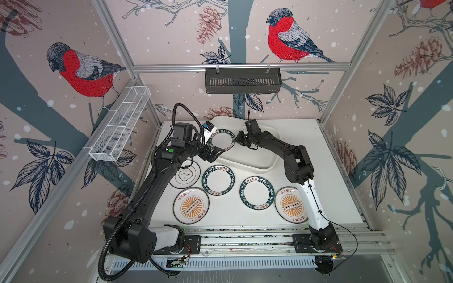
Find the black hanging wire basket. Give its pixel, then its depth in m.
(227, 80), 1.080 m
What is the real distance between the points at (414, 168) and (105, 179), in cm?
124.3
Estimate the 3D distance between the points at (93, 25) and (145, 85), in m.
0.36
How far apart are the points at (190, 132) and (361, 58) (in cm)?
95.0
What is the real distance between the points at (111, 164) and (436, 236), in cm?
128.4
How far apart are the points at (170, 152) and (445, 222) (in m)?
0.89
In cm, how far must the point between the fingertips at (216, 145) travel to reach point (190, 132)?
18.9
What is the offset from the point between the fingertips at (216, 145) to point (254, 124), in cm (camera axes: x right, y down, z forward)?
19.0, -10.2, 11.3
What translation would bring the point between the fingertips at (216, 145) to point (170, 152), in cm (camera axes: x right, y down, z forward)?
-12.3, 1.0, -23.5
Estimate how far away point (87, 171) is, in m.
0.68
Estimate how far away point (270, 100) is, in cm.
115.7
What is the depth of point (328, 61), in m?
0.94
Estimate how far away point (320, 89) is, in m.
1.08
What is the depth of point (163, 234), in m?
0.55
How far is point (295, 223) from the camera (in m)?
0.80
